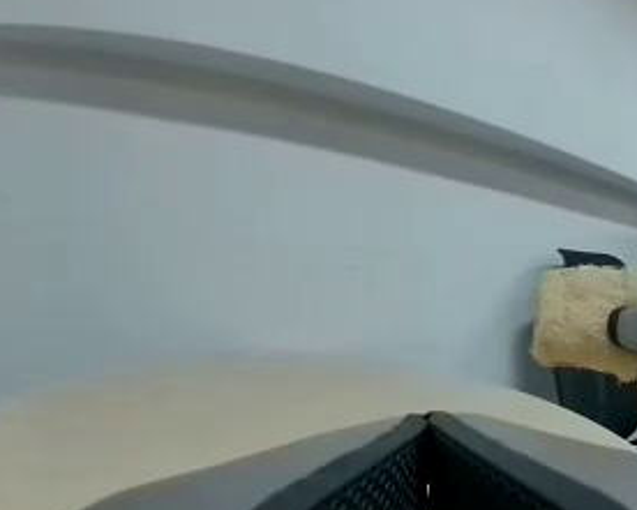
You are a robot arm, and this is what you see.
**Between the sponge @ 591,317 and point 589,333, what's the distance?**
About 10 millimetres

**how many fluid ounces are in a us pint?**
16 fluid ounces

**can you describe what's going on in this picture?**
it's a close view from a gripper, with its dark textured fingertips at the bottom, facing a pale bluish-white surface. a curved grey band runs across the top and a cream-coloured area curves along the bottom. on the right there's a fuzzy pale yellow thing with something dark behind it.

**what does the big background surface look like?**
it's a plain, smooth, pale bluish-white surface with a grey band curving across it.

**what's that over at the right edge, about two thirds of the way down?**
it's a fuzzy, pale yellow block that looks like a sponge or scrubber, with a grey rounded piece on the front.

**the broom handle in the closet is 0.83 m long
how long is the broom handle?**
the broom handle is 0.83 m long.

